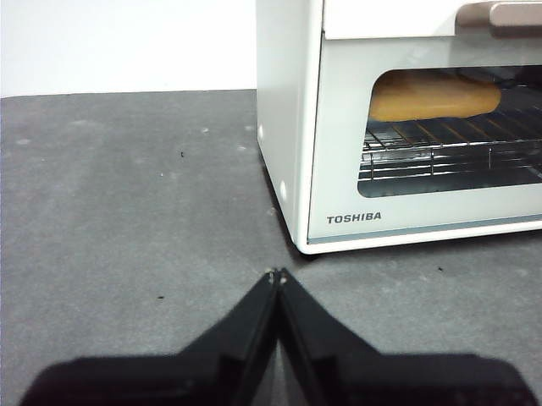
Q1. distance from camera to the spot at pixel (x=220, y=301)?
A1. Looks like 28.1 cm.

